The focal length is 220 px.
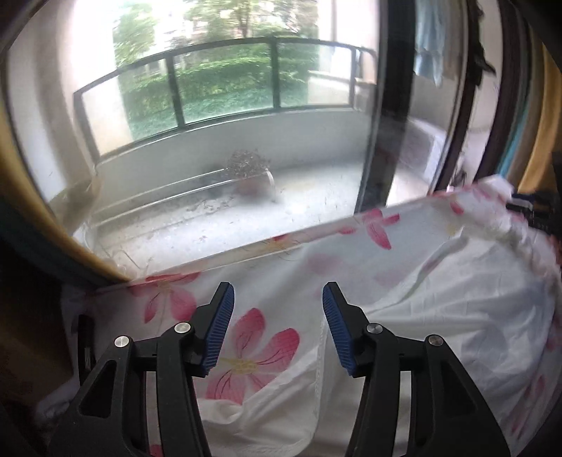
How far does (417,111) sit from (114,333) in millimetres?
609

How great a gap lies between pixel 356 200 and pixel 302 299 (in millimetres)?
294

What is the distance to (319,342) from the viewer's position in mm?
183

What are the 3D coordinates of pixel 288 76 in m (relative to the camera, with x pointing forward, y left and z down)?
(0.260, -0.015, -0.230)

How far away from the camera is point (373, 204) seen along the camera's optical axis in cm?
41.5

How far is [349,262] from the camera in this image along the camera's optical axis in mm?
250

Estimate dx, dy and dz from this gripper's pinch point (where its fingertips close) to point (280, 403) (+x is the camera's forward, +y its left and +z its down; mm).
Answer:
(12, -2, 112)

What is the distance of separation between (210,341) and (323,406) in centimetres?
14.3

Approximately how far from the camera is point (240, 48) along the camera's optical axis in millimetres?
212

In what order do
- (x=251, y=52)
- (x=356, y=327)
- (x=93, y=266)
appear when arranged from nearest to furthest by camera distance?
1. (x=356, y=327)
2. (x=93, y=266)
3. (x=251, y=52)

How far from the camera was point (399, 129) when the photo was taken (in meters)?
0.315

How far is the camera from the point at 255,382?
0.156 m

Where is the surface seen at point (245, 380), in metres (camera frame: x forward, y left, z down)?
(0.157, 0.029, 0.131)

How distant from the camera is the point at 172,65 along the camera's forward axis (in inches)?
7.83

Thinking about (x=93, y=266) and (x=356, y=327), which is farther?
(x=93, y=266)

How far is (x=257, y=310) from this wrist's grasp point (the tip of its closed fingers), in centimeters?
9.1

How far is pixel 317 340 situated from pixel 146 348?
0.532 feet

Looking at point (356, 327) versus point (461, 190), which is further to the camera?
point (461, 190)

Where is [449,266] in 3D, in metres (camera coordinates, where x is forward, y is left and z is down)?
(0.232, -0.243, 0.049)

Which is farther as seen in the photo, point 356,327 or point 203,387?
point 203,387

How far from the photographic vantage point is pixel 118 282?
0.700 ft

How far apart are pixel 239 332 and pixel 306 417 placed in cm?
10.3

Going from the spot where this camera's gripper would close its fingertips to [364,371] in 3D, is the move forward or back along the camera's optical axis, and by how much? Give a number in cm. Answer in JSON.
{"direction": "back", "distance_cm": 7.2}

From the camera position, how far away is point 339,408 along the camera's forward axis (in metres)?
0.135

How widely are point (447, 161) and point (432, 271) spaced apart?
1.146ft

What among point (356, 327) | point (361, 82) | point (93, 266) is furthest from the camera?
point (361, 82)

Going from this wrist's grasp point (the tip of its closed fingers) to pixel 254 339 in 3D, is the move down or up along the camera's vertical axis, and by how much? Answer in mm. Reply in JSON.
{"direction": "down", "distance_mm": 67}
